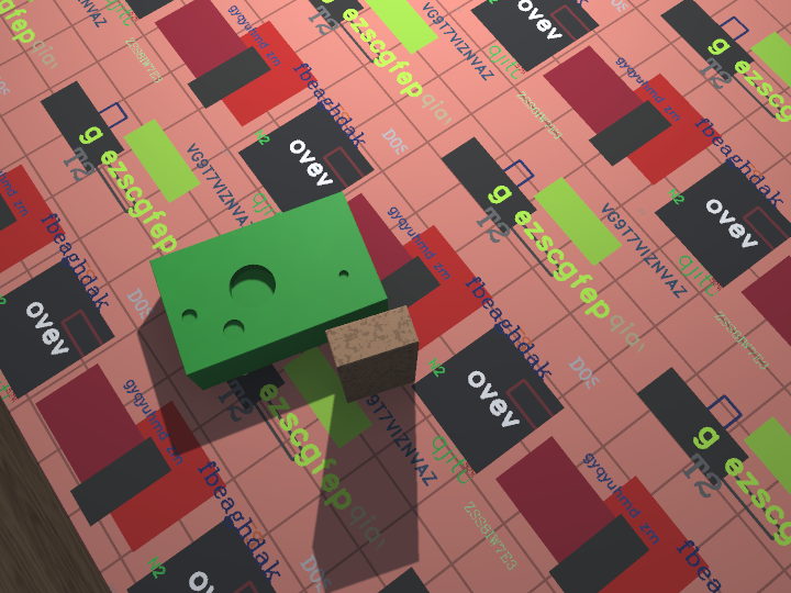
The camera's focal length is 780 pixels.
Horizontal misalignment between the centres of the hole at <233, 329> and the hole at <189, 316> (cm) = 4.0
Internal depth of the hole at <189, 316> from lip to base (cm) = 0.4
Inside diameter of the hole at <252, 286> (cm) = 4.0
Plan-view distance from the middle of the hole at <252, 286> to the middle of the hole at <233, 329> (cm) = 4.1
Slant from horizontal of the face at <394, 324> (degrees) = 0
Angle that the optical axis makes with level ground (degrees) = 71
